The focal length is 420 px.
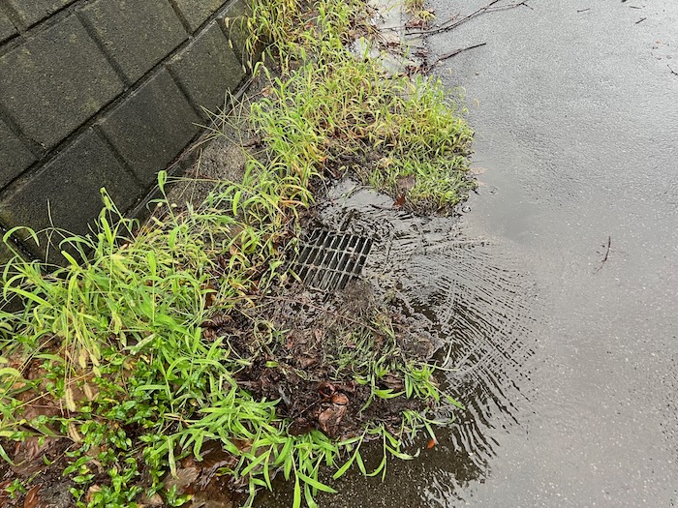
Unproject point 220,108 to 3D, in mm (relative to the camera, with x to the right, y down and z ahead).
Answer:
(-903, -1106, 3203)

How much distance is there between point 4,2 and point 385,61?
9.04ft

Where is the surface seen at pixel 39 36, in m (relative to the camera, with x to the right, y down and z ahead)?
(-1.51, -1.10, 2.12)

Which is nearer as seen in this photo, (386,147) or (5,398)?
(5,398)

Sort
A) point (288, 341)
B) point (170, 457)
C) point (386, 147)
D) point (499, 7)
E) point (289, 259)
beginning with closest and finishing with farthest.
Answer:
point (170, 457) < point (288, 341) < point (289, 259) < point (386, 147) < point (499, 7)

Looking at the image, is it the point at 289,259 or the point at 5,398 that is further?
the point at 289,259

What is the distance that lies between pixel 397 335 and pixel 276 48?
2.96 metres

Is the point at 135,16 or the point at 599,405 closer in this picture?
the point at 599,405

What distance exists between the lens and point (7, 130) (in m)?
2.01

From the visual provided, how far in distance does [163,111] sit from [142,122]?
7.1 inches

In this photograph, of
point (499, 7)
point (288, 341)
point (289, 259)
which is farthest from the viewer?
point (499, 7)

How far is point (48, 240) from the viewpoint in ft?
7.20

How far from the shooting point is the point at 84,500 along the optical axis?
1.61 m

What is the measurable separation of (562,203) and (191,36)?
273cm

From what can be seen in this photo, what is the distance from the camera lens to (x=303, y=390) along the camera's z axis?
6.32 feet

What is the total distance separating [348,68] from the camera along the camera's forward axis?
3299 mm

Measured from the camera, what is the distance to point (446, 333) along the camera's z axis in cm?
211

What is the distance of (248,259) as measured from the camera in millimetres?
2447

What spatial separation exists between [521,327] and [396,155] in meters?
1.47

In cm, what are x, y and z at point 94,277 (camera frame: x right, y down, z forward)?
(-110, 10, 190)

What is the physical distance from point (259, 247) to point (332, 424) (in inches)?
45.5

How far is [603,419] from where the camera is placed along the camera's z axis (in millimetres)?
1775

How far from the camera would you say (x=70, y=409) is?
1.70 m
